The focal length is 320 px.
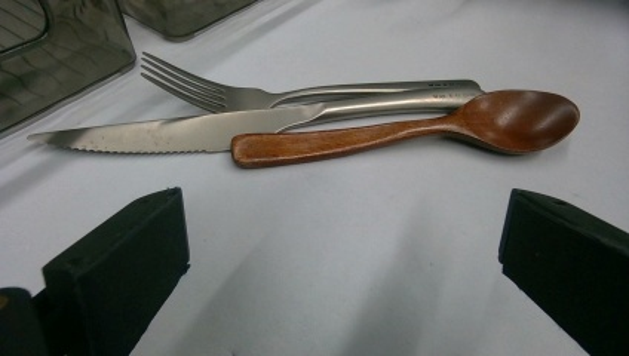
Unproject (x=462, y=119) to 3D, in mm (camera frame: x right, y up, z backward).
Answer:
(77, 30, -166)

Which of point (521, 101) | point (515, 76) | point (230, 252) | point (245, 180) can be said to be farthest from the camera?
point (515, 76)

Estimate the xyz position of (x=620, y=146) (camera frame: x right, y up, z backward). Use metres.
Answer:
(0.183, 0.019, -0.191)

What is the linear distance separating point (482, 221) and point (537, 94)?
0.086m

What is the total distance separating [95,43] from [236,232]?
4.47 inches

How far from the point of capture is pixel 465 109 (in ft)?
0.561

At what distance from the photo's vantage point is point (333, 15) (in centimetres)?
24.0

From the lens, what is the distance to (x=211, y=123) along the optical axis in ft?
0.502

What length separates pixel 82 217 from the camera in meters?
0.123

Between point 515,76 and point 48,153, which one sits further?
point 515,76

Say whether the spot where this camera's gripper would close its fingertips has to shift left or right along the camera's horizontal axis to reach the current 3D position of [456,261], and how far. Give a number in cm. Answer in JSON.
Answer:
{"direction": "right", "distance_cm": 4.9}

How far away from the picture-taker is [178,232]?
0.078m

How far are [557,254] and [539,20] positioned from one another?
303 mm

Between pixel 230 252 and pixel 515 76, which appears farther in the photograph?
pixel 515 76

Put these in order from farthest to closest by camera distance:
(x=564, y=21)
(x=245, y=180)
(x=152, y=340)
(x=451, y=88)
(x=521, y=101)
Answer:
(x=564, y=21)
(x=451, y=88)
(x=521, y=101)
(x=245, y=180)
(x=152, y=340)

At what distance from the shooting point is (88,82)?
0.157 meters

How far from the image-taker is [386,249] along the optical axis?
5.15 inches

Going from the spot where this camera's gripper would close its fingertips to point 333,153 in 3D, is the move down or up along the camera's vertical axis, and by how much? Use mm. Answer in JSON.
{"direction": "up", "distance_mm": 19}

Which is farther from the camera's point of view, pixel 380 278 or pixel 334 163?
pixel 334 163

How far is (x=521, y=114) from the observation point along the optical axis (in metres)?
0.170

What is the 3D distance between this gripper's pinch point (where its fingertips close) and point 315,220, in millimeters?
25

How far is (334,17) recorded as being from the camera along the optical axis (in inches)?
9.43

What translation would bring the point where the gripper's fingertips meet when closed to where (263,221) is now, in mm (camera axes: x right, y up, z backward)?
(-30, -10, -18)

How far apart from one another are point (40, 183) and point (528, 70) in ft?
0.965

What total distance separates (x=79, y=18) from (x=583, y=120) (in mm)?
282

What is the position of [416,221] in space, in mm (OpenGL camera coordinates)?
(44, -19, -141)
